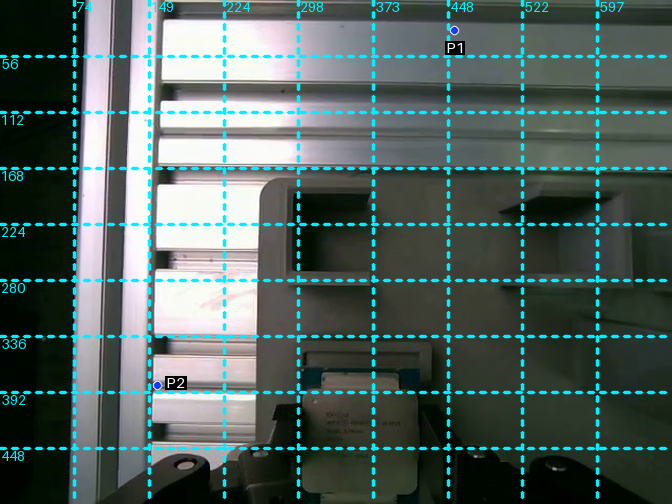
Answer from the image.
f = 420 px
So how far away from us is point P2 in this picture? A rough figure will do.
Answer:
8 in
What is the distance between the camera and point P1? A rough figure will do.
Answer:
8 in
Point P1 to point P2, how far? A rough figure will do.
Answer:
9 in
